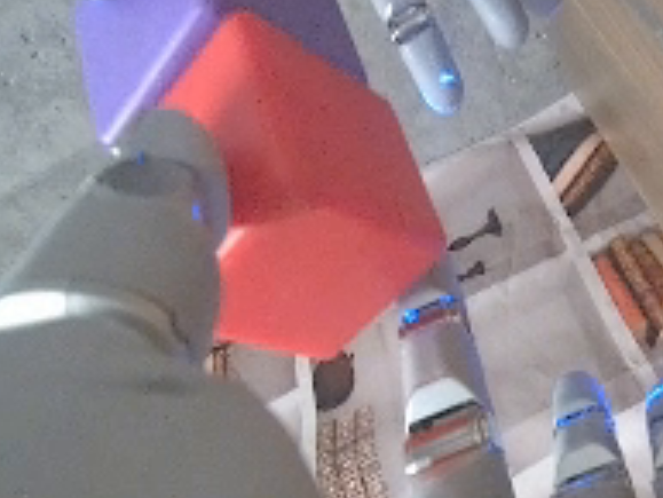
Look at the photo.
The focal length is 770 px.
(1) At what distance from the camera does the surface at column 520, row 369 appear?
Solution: 0.687 meters.
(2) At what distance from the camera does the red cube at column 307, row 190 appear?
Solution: 0.142 meters.
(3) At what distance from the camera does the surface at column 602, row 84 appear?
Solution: 0.701 meters.
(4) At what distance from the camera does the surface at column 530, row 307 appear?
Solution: 0.737 meters.
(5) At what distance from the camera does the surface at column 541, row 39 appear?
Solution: 0.892 meters.
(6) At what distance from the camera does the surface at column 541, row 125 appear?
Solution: 0.918 meters.
